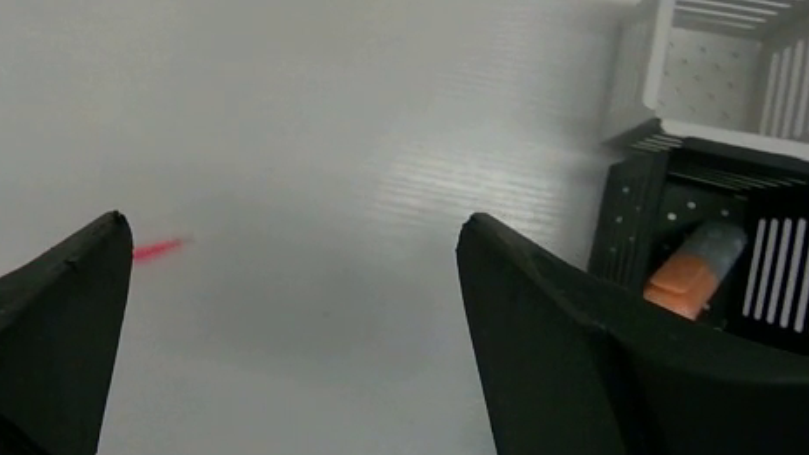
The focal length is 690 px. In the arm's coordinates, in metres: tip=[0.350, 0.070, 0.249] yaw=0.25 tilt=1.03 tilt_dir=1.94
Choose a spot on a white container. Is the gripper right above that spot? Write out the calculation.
White container: at (734, 49)
Where the gripper would land: (384, 235)
Gap right in the picture ≈ 0.198 m
Gap up in the picture ≈ 0.101 m
Picture right, in the arm's axes = (cos(yaw), sin(yaw)) = (cos(0.25), sin(0.25)) = (0.969, 0.247)
Picture up, in the arm's axes = (-sin(yaw), cos(yaw)) = (-0.247, 0.969)
Move = gap right × picture right + gap up × picture up = 0.198 × (0.969, 0.247) + 0.101 × (-0.247, 0.969) = (0.167, 0.147) m
Target = tip + move = (0.350, 0.070) + (0.167, 0.147) = (0.517, 0.217) m
Distance to move = √(0.167² + 0.147²) = 0.222 m
Lined up (within 0.02 m)? 0.222 ≥ 0.02, so no
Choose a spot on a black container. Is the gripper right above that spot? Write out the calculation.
Black container: at (785, 293)
Where the gripper would land: (384, 235)
Gap right in the picture ≈ 0.188 m
Gap up in the picture ≈ -0.028 m
Picture right, in the arm's axes = (cos(yaw), sin(yaw)) = (cos(0.25), sin(0.25)) = (0.969, 0.247)
Picture up, in the arm's axes = (-sin(yaw), cos(yaw)) = (-0.247, 0.969)
Move = gap right × picture right + gap up × picture up = 0.188 × (0.969, 0.247) + (-0.028) × (-0.247, 0.969) = (0.189, 0.019) m
Target = tip + move = (0.350, 0.070) + (0.189, 0.019) = (0.539, 0.089) m
Distance to move = √(0.189² + 0.019²) = 0.190 m
Lined up (within 0.02 m)? 0.190 ≥ 0.02, so no
